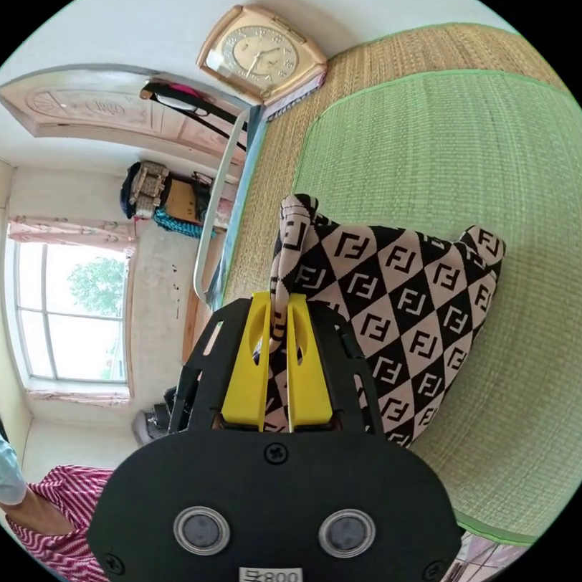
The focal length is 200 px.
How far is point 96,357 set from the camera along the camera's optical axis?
200.0 centimetres

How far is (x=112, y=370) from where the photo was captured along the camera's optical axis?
2.186m

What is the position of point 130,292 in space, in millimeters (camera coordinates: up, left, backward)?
(3, 2113, -2110)

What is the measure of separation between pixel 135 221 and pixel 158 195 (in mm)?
780

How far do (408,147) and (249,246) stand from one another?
48.5 cm

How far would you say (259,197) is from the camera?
603 mm

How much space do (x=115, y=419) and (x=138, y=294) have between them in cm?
228.7

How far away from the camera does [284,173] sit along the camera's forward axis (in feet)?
1.704

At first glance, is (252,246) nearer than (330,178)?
No

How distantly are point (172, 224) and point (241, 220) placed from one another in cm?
171.7

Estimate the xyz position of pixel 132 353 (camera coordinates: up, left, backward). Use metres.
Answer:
(-0.913, 2.332, -2.291)

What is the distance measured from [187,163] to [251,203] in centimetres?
146.0

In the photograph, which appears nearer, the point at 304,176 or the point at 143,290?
the point at 304,176

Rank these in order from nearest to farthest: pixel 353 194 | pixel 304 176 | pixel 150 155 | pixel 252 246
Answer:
pixel 353 194, pixel 304 176, pixel 252 246, pixel 150 155

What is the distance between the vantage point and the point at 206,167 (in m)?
1.544

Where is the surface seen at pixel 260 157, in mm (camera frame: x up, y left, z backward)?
(491, 101, -641)

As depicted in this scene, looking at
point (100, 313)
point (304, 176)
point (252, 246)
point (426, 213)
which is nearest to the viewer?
point (426, 213)

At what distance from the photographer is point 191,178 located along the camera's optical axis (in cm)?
179.3

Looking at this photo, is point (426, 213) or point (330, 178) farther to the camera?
point (330, 178)

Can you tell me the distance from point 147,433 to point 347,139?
3.876 meters

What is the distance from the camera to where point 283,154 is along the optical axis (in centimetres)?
53.4

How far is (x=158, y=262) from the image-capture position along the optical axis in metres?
2.273

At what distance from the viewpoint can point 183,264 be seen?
2503 mm
